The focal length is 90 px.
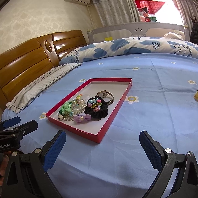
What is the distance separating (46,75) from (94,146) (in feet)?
2.751

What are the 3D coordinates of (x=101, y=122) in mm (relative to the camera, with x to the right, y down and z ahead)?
(6, 57, 231)

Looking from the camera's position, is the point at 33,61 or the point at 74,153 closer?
the point at 74,153

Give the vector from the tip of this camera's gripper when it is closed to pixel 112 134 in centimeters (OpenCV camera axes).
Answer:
(2.4, 3.2, 6.3)

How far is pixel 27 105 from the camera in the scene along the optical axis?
45.0 centimetres

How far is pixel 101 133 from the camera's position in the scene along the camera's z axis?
180 mm

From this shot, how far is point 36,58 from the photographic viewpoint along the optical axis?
0.832m

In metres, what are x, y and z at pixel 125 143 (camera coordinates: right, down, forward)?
(0.052, 0.086, 0.163)

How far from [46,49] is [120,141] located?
127.5 cm

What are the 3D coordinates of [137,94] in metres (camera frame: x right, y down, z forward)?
(0.127, -0.016, 0.296)

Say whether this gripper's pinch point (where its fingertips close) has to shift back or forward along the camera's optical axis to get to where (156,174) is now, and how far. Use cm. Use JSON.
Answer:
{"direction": "back", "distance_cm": 3.7}

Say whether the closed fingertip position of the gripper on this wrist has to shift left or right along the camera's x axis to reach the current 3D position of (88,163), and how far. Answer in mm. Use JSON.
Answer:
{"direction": "left", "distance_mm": 26}

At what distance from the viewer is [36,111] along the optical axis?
0.366 metres

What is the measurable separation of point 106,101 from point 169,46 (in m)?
0.899

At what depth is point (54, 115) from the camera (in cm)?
29.9

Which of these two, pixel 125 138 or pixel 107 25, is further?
pixel 107 25

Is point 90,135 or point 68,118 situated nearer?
point 90,135

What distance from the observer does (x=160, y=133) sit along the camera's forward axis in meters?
0.157

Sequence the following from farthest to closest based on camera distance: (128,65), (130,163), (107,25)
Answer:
(107,25), (128,65), (130,163)

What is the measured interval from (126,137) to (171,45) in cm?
99.6

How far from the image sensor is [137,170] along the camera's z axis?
0.357 ft

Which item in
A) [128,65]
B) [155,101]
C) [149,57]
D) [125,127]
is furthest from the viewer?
[149,57]

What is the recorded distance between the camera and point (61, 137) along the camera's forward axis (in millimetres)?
98

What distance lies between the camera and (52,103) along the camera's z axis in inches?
15.27

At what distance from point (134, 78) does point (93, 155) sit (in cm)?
35.7

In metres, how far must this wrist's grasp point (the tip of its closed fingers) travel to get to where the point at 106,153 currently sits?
0.064

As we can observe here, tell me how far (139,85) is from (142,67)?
0.220 meters
